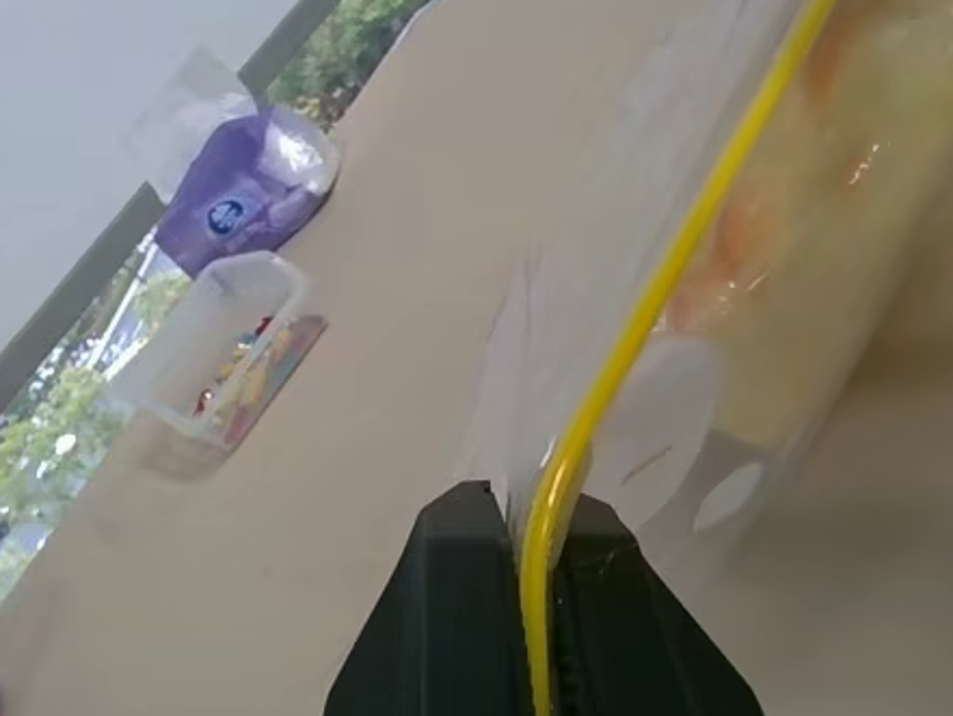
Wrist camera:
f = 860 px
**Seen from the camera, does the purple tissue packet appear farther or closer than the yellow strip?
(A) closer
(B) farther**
(B)

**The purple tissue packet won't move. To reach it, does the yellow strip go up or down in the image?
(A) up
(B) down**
(A)

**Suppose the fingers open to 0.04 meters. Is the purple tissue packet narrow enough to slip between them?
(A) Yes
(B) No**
(B)

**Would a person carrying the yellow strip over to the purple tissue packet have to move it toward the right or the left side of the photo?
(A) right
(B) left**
(B)

